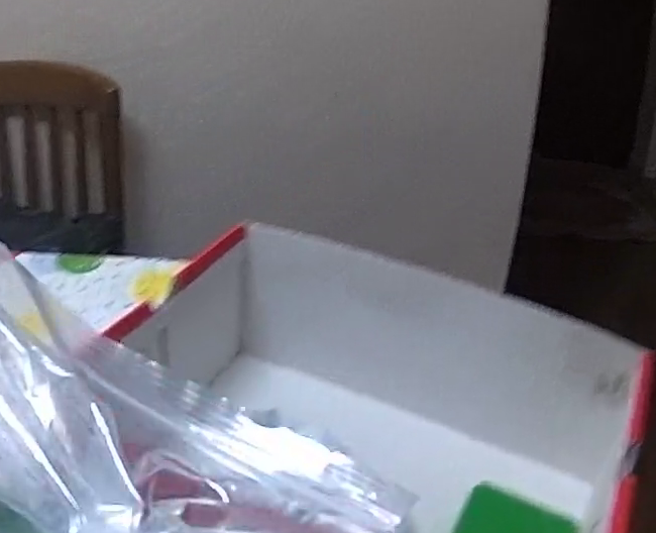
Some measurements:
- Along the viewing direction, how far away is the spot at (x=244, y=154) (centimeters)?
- 132 centimeters
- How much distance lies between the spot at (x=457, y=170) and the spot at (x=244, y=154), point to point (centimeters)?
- 39 centimeters
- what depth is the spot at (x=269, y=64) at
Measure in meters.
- 1.24 meters
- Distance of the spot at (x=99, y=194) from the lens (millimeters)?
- 1250 millimeters
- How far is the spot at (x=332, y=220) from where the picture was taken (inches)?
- 55 inches
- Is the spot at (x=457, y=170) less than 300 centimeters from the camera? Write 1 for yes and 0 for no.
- 1
